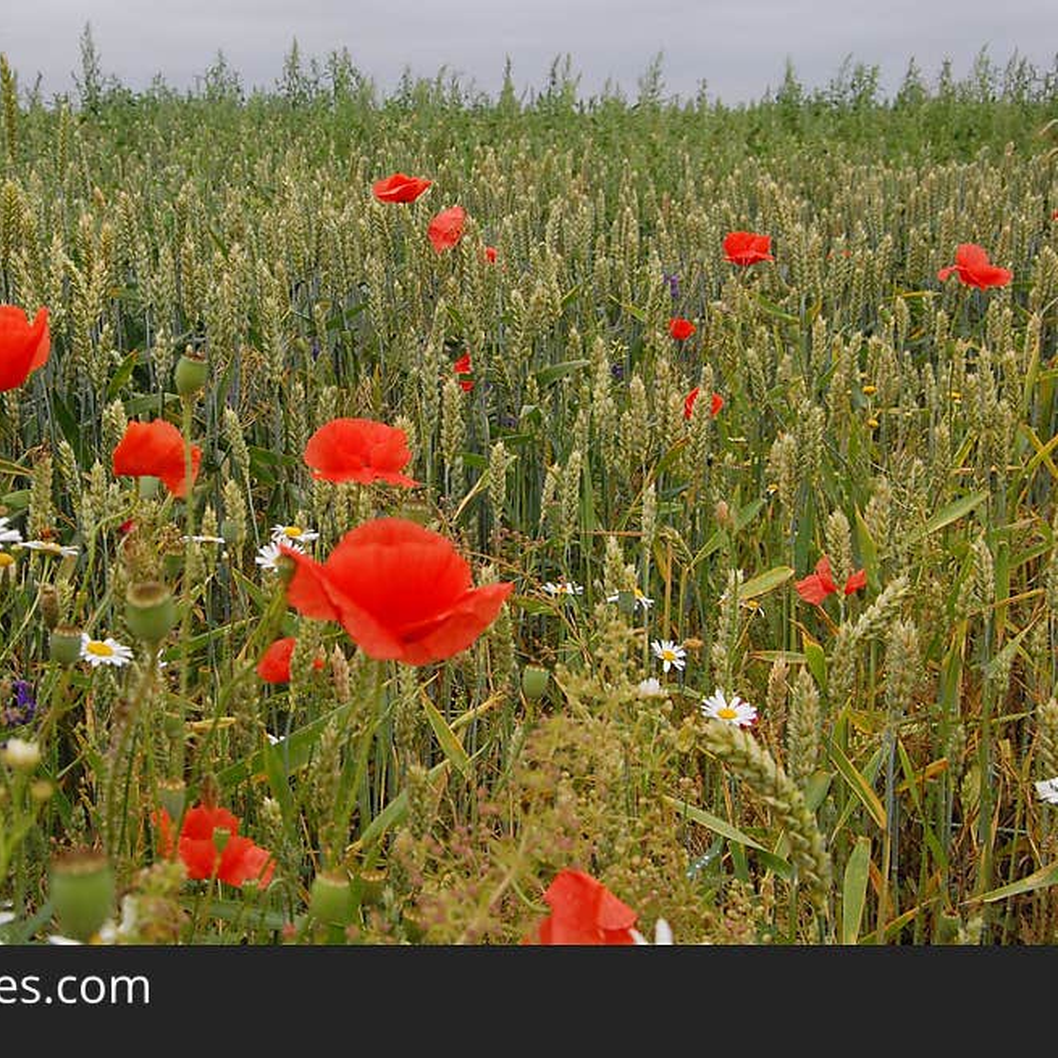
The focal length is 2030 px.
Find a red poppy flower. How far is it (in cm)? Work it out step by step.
Position in the image: (396, 593)
Edges: (283, 553), (498, 612)
Size in the image = sqrt((498 - 283)^2 + (612 - 553)^2) = 223 px
Actual size: about 6.8 cm
Depth = focal length * actual size / size in the image = 2030 * 6.8 / 223 = 61.9 cm
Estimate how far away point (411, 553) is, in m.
0.619
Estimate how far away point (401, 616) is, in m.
0.618
